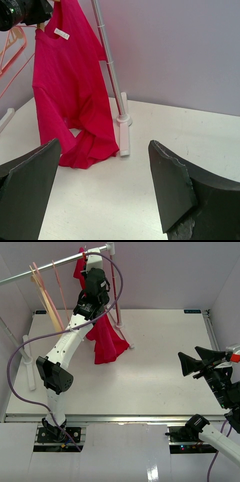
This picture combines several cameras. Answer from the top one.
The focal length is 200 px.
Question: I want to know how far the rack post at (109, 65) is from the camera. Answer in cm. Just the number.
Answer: 61

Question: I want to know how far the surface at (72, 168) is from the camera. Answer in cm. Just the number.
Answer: 64

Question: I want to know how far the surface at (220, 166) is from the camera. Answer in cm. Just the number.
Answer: 58

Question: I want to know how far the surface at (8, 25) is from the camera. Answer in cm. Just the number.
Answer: 35

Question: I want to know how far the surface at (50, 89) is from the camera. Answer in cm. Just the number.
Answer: 49

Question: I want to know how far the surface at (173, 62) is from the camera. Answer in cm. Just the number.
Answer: 72

